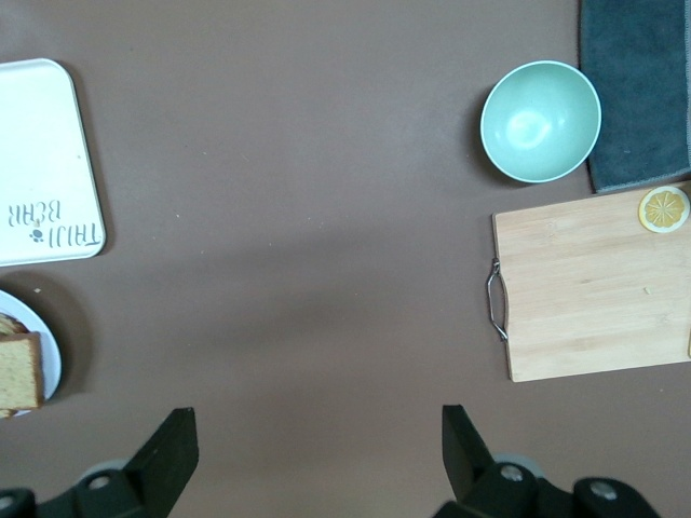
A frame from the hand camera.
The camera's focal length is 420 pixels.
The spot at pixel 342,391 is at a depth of 61 cm.
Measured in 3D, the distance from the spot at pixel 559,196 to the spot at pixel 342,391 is 40 cm.
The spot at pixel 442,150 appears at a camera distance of 53 cm.
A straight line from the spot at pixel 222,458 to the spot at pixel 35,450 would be 31 cm long.
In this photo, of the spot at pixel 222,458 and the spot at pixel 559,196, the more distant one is the spot at pixel 222,458.
